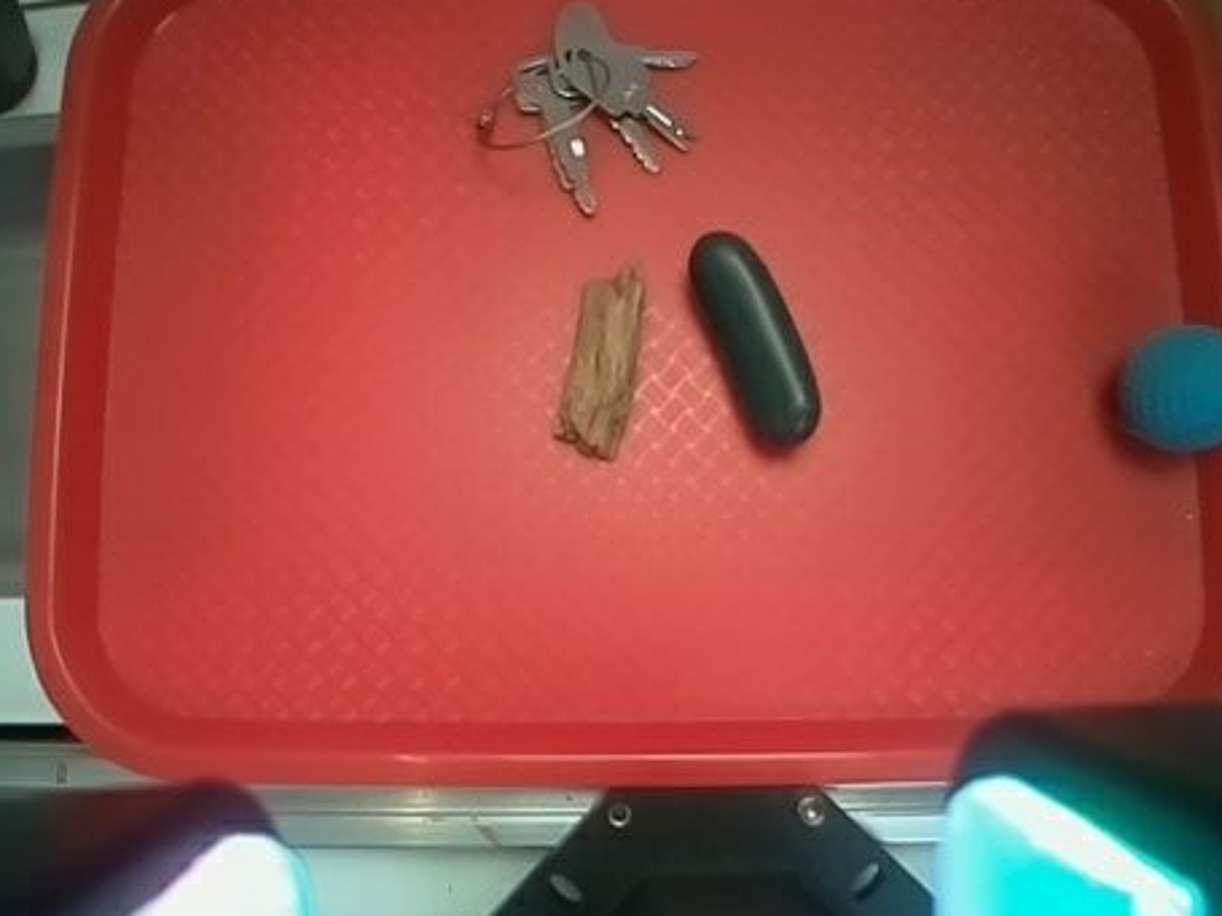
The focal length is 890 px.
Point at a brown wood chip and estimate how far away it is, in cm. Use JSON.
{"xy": [600, 363], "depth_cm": 27.8}
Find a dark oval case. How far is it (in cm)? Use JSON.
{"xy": [753, 337], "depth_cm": 27.6}
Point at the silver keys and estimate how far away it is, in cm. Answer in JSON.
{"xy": [594, 87], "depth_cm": 29.7}
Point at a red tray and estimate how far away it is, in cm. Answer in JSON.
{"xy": [621, 683], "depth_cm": 28.4}
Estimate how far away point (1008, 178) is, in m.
0.304
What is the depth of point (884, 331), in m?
0.297
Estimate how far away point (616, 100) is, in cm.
29.7
